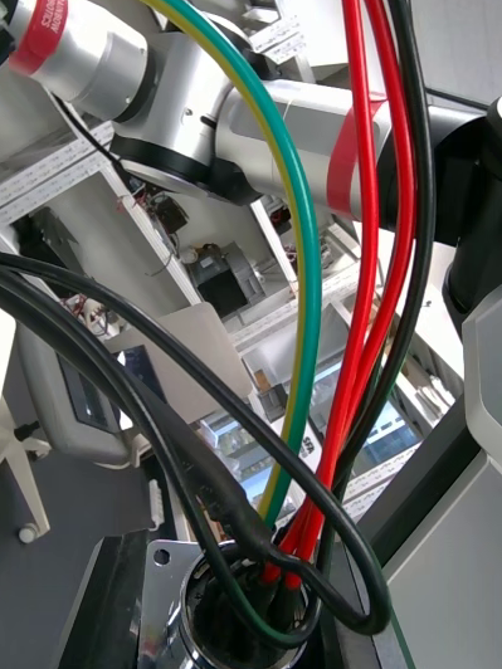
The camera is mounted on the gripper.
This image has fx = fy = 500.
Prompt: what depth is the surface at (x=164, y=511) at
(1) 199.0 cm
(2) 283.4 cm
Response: 2

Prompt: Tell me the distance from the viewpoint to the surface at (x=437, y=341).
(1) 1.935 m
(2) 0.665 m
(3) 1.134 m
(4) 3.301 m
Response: 4

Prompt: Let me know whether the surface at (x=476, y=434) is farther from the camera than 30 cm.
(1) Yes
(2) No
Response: 2

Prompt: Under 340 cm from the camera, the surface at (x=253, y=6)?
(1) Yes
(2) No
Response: 1

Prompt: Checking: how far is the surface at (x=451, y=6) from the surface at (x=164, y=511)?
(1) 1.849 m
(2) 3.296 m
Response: 2

